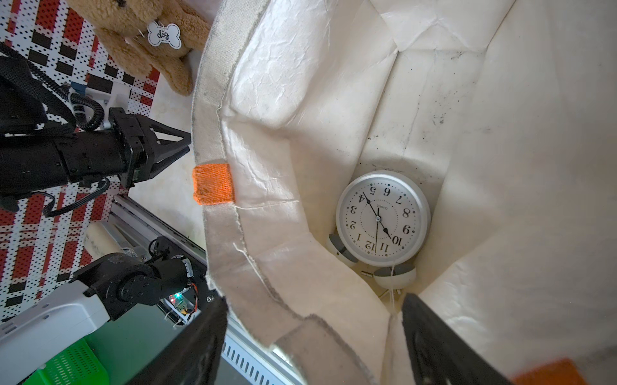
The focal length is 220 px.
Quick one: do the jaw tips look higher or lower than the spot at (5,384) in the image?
Higher.

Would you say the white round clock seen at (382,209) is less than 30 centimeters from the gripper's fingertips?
Yes.

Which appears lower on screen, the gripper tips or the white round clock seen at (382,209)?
The gripper tips.

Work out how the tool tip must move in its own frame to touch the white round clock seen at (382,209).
8.4 centimeters right, 4.6 centimeters down, 15.8 centimeters forward.

